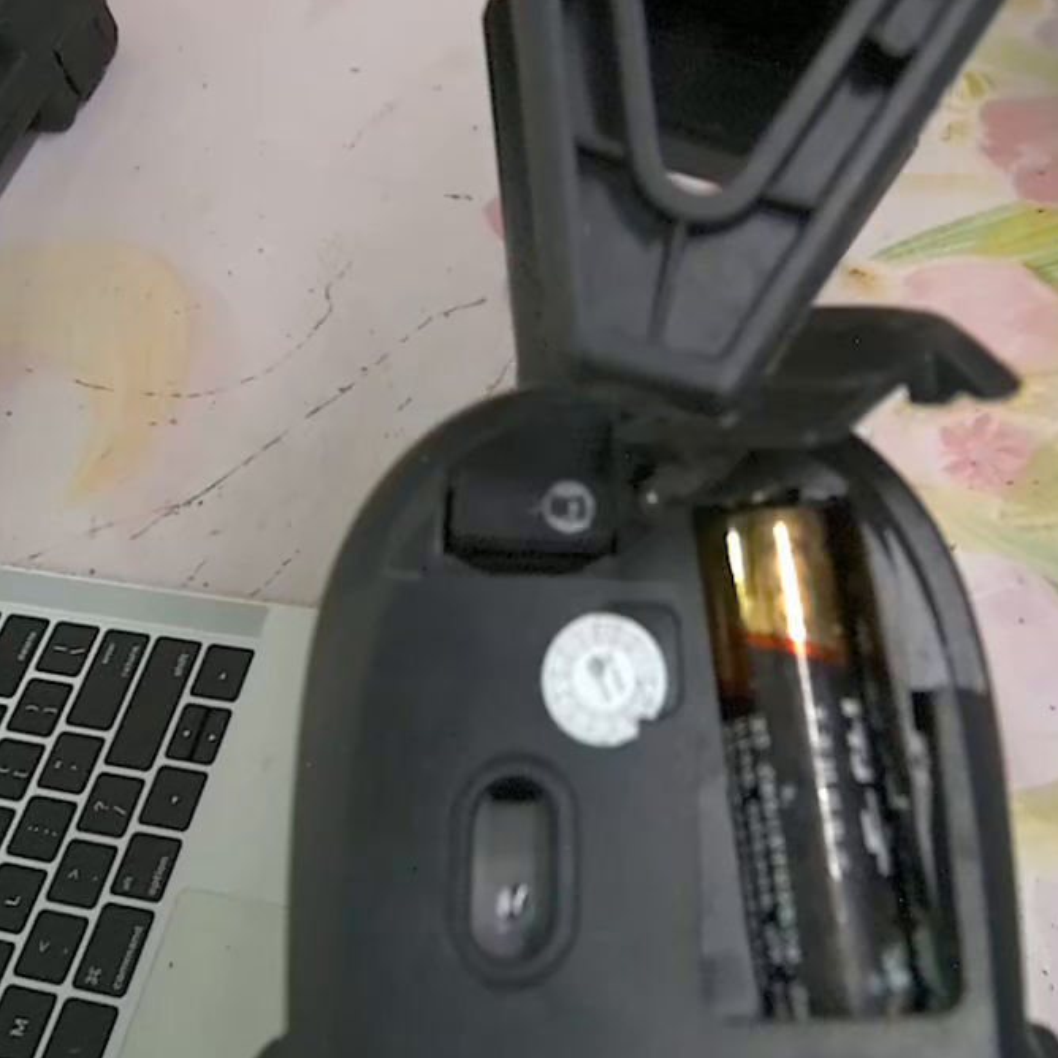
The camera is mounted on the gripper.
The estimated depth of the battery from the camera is 8.5cm.
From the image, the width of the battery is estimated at 1.4cm.
